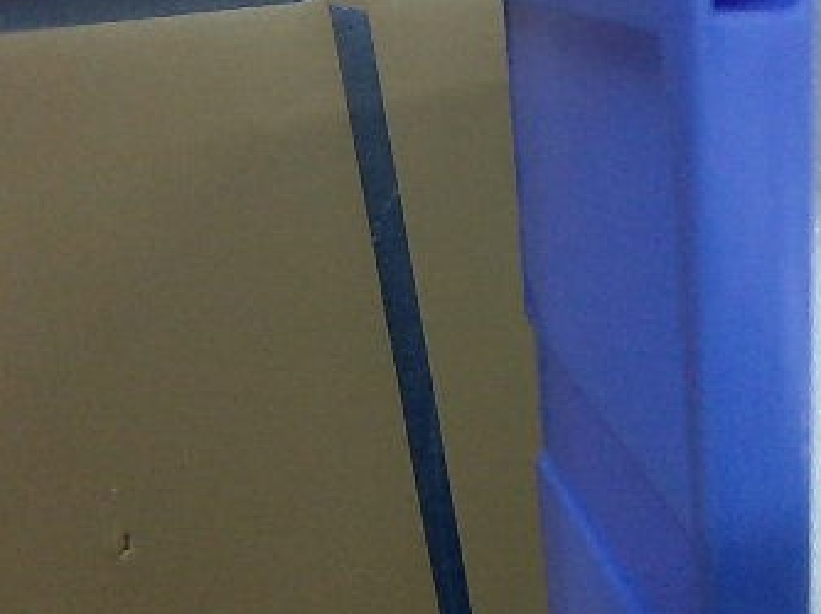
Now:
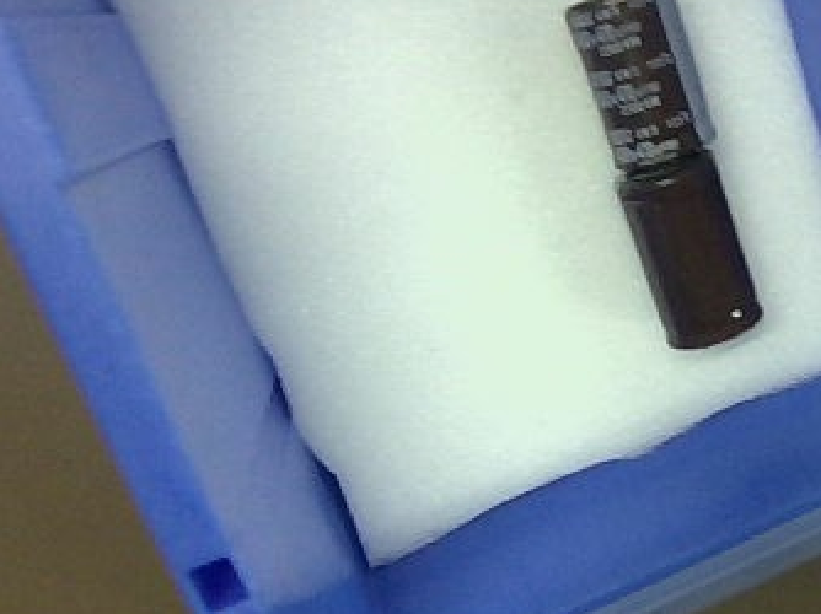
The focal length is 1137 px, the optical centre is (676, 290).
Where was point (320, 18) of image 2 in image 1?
out of view
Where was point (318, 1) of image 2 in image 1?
out of view
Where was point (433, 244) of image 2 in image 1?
out of view
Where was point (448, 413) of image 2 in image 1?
out of view
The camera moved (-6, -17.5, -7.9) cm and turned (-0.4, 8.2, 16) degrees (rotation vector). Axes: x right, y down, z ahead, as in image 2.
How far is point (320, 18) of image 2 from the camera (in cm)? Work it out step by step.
Match in image 1: out of view, so can't triangulate
Estimated depth ≈ 30.1 cm
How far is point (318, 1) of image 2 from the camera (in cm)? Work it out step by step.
Match in image 1: out of view, so can't triangulate
Estimated depth ≈ 30.0 cm
